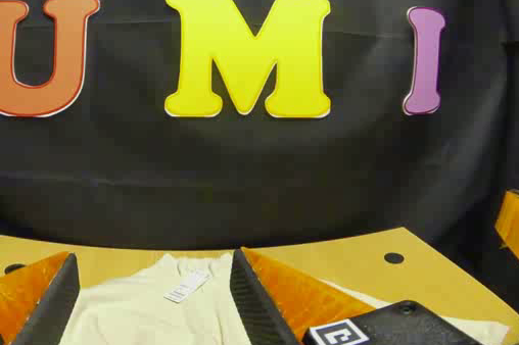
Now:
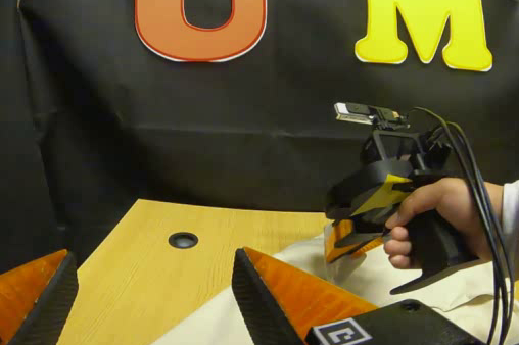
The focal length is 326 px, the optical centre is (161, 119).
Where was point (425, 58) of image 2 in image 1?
[243, 109]
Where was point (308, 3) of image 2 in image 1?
[126, 58]
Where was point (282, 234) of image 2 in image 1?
[105, 269]
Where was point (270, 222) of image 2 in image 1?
[98, 257]
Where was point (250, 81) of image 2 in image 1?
[72, 133]
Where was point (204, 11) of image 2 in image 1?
[31, 69]
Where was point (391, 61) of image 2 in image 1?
[204, 115]
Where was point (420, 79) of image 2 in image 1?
[240, 129]
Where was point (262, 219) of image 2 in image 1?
[91, 255]
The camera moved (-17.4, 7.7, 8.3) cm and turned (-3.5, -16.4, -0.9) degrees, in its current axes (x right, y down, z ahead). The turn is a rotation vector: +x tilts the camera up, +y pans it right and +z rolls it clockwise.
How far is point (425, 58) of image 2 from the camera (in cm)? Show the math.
Same point in image 1: (243, 109)
Lens distortion: too large to triangulate
Estimated depth: about 46.3 cm
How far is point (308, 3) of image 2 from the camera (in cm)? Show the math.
Same point in image 1: (126, 58)
Lens distortion: too large to triangulate
Estimated depth: about 54.4 cm
